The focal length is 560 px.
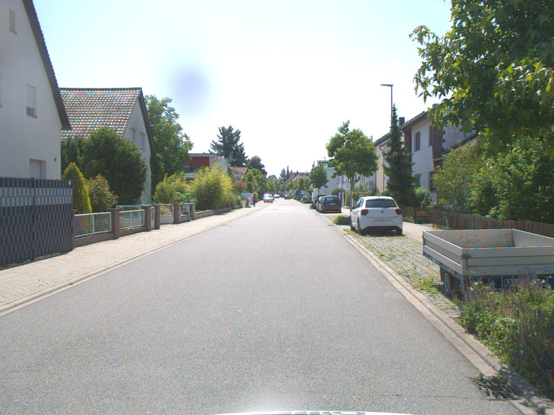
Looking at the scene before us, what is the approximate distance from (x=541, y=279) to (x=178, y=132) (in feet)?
157

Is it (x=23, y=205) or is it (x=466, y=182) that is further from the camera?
(x=466, y=182)

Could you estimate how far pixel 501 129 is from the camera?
582 cm

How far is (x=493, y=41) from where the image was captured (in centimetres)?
612

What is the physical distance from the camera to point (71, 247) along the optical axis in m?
15.6

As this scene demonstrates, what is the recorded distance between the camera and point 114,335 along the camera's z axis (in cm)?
633

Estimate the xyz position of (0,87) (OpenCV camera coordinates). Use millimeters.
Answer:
(-9232, -3832, 18892)

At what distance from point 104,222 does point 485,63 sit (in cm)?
1738

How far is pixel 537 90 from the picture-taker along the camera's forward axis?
472 cm

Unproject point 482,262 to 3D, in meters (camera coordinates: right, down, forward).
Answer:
(2.78, 0.71, 7.50)

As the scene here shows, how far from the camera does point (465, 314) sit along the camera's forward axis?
6589mm

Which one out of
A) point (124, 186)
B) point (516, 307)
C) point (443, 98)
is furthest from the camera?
point (124, 186)

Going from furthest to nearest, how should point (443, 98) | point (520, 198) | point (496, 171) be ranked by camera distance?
1. point (496, 171)
2. point (520, 198)
3. point (443, 98)

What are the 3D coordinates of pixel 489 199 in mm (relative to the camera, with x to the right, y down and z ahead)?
(7624, -263, 19906)

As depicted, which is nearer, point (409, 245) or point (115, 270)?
point (115, 270)

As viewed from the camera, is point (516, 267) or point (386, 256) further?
point (386, 256)

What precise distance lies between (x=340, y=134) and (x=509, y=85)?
86.1 feet

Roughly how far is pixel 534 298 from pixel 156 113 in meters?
46.8

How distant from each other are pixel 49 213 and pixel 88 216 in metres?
3.80

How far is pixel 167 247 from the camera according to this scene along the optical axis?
17.1 meters

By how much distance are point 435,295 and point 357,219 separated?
13.9m

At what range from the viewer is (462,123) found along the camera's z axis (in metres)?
6.16

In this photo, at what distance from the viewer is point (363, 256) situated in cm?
1432
